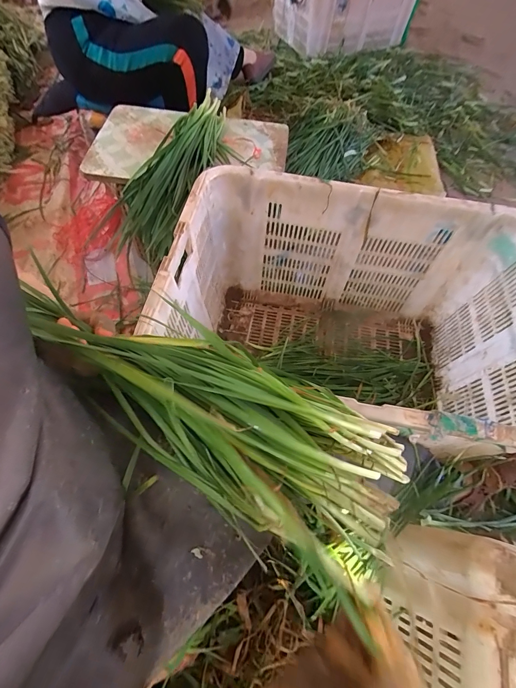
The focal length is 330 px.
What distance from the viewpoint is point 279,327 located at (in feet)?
2.96

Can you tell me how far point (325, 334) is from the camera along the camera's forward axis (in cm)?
88.9

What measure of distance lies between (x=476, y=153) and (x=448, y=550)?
1.65 meters

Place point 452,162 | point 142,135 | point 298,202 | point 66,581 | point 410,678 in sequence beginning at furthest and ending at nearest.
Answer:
1. point 452,162
2. point 142,135
3. point 298,202
4. point 66,581
5. point 410,678

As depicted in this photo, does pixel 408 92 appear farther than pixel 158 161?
Yes

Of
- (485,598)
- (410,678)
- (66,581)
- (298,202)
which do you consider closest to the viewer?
(410,678)

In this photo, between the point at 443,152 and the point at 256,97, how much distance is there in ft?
2.78

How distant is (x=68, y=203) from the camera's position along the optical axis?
1.10 metres

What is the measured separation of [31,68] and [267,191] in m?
1.52

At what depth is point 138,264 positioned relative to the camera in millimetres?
961

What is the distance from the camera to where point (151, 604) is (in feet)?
1.15

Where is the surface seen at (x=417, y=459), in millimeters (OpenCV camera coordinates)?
(275, 200, 563)

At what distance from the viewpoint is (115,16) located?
0.87m

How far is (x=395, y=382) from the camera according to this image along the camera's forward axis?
823mm

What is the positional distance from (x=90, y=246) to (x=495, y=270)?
1100mm

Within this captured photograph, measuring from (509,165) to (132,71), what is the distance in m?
1.52

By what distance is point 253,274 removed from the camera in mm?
901

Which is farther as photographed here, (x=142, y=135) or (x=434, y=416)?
(x=142, y=135)

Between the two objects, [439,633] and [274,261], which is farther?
[274,261]

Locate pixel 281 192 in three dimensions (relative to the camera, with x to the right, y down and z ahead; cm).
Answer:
(4.8, -30.9, 66.7)

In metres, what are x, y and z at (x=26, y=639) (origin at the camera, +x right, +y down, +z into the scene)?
(-0.168, 0.214, 0.236)

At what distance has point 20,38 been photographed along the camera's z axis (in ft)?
4.62

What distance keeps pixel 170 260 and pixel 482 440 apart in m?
0.52
